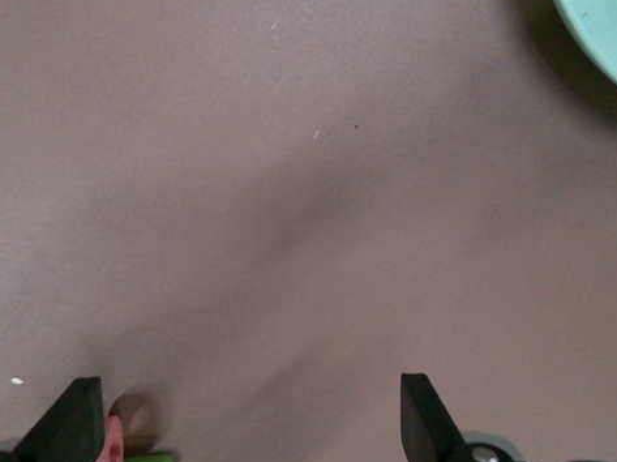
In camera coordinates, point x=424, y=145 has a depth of 22.9 cm.
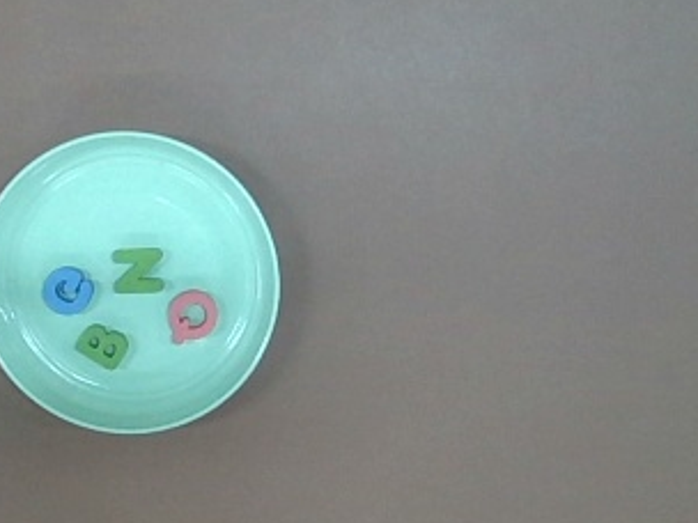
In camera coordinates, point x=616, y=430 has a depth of 63.5 cm.
